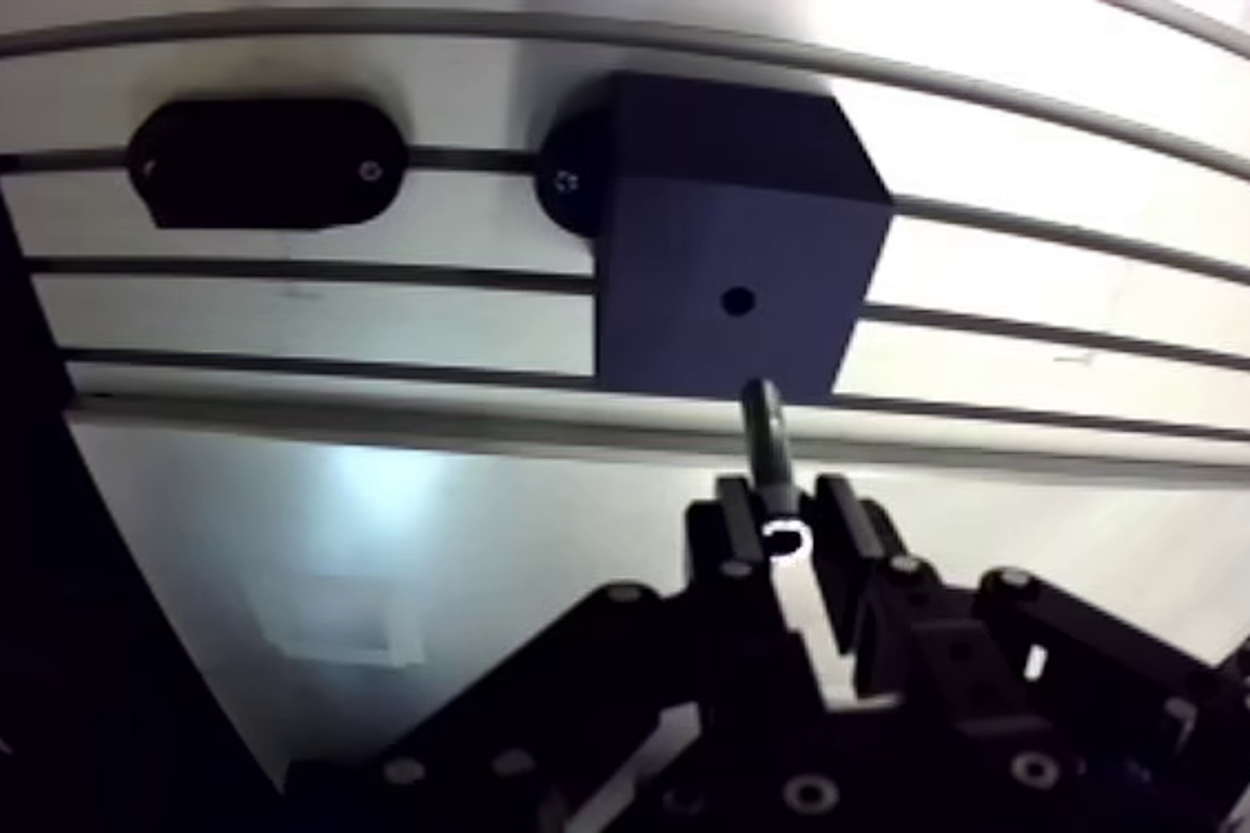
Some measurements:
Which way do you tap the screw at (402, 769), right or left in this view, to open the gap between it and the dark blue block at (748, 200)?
left

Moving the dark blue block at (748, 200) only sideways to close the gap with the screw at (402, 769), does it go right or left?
left

